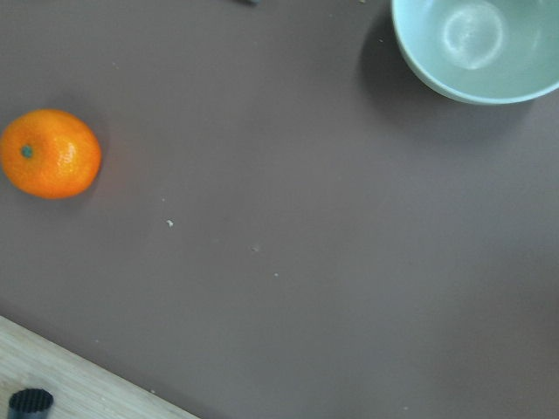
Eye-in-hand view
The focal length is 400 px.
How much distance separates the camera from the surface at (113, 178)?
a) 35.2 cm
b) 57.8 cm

a)

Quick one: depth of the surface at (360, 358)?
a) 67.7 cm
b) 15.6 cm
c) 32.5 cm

c)

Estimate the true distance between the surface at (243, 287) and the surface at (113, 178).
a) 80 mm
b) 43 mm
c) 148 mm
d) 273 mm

c)

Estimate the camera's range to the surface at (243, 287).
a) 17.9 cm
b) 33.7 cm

b)

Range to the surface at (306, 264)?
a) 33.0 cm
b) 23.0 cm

a)

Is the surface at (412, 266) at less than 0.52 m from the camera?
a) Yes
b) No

a)

